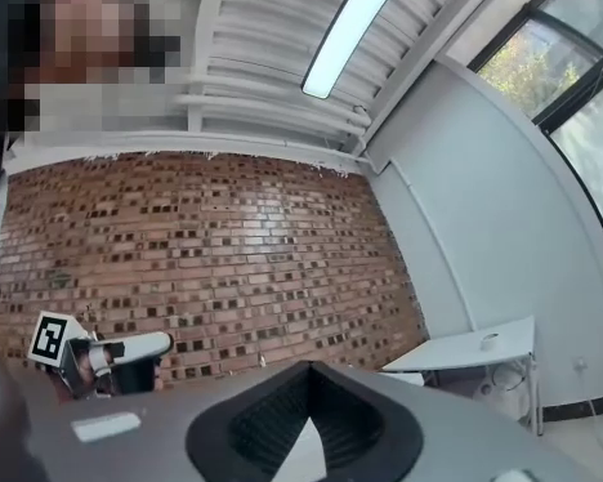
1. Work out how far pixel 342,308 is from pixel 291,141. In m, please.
It comes to 1.763 m.
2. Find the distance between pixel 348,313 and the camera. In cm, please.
114.2 cm, roughly.
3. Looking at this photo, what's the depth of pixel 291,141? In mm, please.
Estimated at 2012 mm.
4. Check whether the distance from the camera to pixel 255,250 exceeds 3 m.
no
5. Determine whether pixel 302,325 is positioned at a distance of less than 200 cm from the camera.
yes
